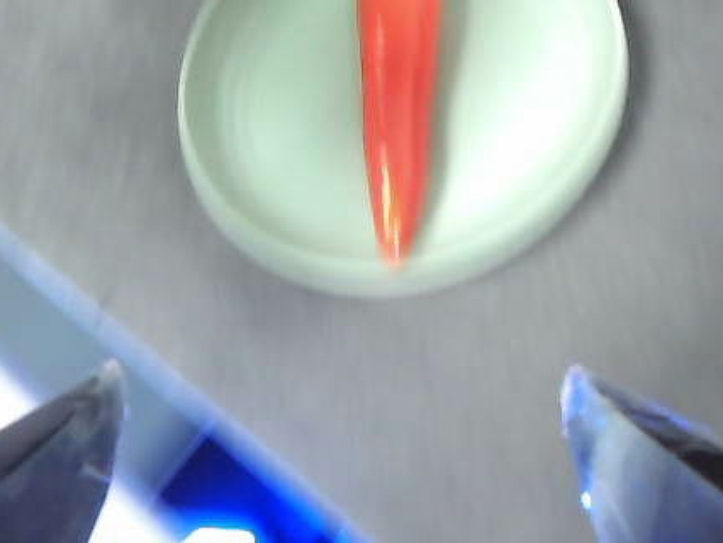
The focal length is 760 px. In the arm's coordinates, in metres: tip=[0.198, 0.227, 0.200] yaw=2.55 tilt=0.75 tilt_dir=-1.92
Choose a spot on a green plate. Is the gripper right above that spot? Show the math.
Green plate: pixel (532, 48)
Where the gripper would land: (447, 466)
Gap right in the picture ~ 0.046 m
Gap up in the picture ~ 0.180 m
Picture right, in the arm's axes = (cos(yaw), sin(yaw)) = (cos(2.55), sin(2.55)) = (-0.830, 0.558)
Picture up, in the arm's axes = (-sin(yaw), cos(yaw)) = (-0.558, -0.830)
Move = gap right * picture right + gap up * picture up = 0.046 * (-0.830, 0.558) + 0.180 * (-0.558, -0.830) = (-0.139, -0.124) m
New position = tip + move = (0.198, 0.227) + (-0.139, -0.124) = (0.059, 0.103) m
Distance to move = sqrt((-0.139)**2 + (-0.124)**2) = 0.186 m
Lined up (within 0.02 m)? 0.186 >= 0.02, so no
